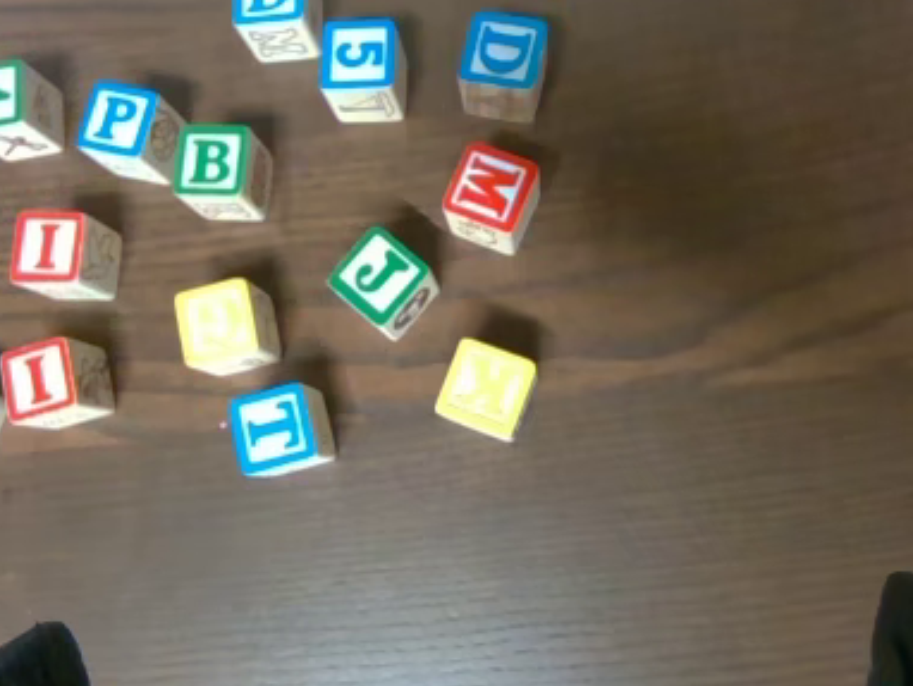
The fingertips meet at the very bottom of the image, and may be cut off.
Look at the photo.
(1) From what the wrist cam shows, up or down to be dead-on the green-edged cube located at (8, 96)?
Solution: Up.
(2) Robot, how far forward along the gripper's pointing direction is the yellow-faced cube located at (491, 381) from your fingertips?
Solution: About 19.0 centimetres.
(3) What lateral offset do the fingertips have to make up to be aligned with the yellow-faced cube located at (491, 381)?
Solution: 1.3 centimetres to the right.
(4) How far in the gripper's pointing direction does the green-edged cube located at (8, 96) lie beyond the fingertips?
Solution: About 27.6 centimetres.
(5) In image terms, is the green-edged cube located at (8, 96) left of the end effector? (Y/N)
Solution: Y.
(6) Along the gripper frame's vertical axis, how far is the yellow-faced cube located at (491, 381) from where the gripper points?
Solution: 4.8 centimetres down.
